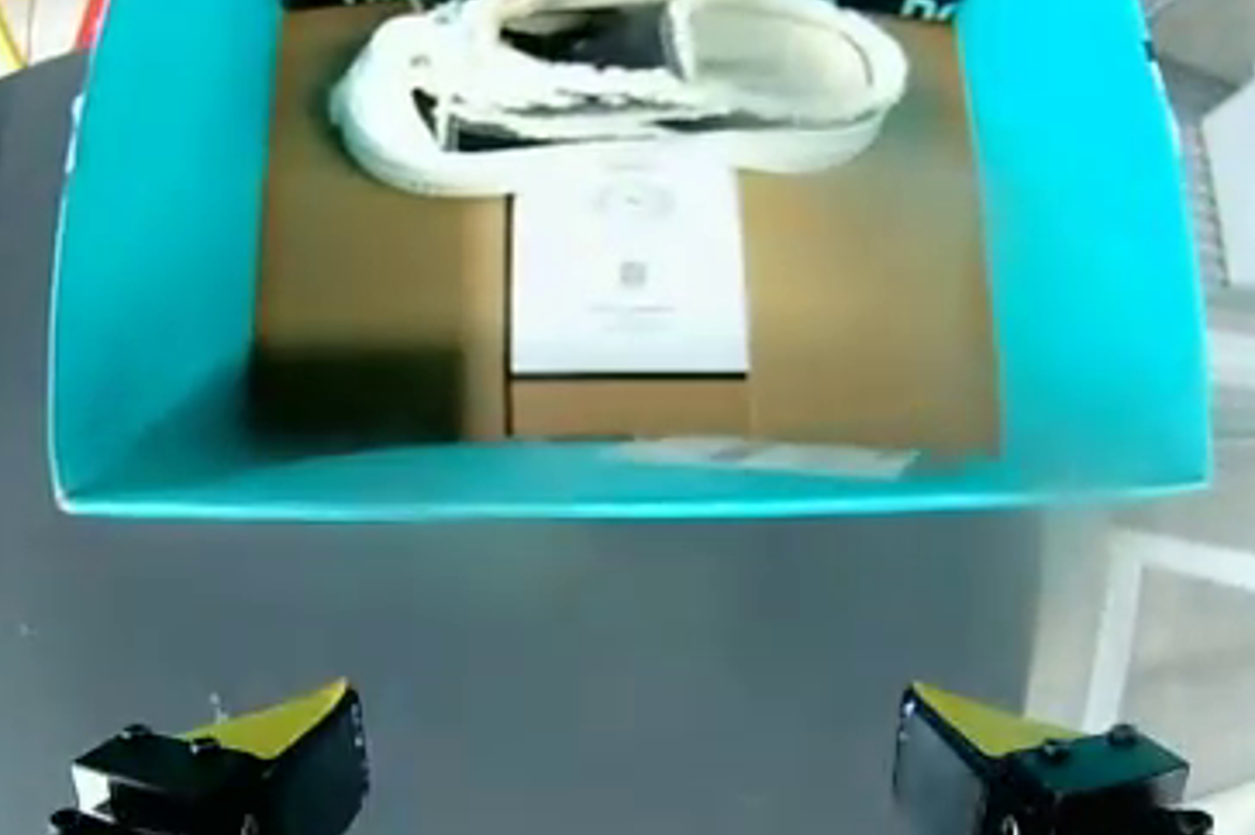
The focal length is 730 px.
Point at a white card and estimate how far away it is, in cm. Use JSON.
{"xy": [622, 239], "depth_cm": 34.8}
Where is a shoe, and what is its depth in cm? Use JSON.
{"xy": [629, 39], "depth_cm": 28.0}
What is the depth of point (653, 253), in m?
0.349
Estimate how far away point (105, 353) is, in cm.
21.6
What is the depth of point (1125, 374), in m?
0.244
